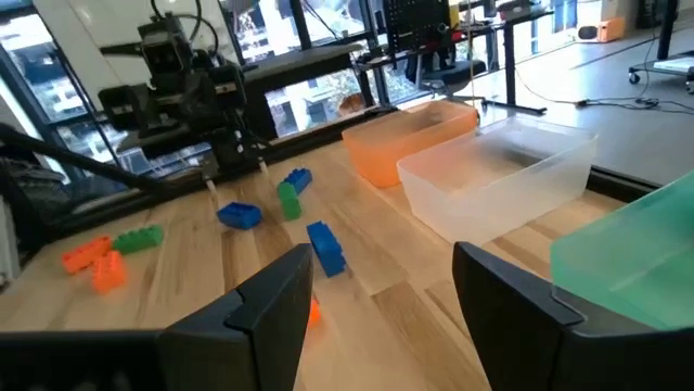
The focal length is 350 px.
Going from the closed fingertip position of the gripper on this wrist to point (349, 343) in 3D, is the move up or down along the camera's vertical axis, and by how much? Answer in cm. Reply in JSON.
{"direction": "down", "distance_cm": 10.0}

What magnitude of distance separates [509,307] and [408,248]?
302 millimetres

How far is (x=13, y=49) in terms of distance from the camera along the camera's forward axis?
2.335 metres

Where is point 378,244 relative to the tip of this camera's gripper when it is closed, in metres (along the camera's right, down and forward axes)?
(0.017, 0.035, 0.282)

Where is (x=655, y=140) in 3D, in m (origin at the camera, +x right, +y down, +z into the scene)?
(1.886, -0.350, 2.180)

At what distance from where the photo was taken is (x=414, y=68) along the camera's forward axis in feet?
10.014

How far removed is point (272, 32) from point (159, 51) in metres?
2.487

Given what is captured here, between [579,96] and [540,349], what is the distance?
3786mm

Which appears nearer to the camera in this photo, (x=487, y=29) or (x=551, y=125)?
(x=551, y=125)

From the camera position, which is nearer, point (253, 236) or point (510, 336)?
point (510, 336)

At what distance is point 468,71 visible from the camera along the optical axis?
2.962m

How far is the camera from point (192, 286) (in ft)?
1.331

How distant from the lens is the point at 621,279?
10.64 inches

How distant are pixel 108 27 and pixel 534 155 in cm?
172.9

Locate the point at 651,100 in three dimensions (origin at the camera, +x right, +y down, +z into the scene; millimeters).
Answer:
(2310, -747, 2710)

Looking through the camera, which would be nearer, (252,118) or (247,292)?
(247,292)

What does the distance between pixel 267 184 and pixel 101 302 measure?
299 mm

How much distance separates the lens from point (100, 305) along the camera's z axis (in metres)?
0.412

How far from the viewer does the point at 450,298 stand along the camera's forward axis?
30.0cm

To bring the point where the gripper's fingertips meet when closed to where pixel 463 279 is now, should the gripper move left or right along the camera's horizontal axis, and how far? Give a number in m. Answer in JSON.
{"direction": "right", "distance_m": 0.019}

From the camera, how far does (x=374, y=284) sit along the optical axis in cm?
33.8

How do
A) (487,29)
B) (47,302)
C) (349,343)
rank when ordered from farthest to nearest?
(487,29), (47,302), (349,343)

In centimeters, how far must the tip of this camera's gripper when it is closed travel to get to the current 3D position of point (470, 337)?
19.3

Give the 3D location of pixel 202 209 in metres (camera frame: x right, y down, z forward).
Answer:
(-0.260, 0.021, 0.599)

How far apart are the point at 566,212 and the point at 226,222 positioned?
1.437 feet

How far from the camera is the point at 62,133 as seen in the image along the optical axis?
259.4cm

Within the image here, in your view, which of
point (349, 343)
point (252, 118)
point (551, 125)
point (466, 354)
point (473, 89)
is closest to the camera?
point (466, 354)
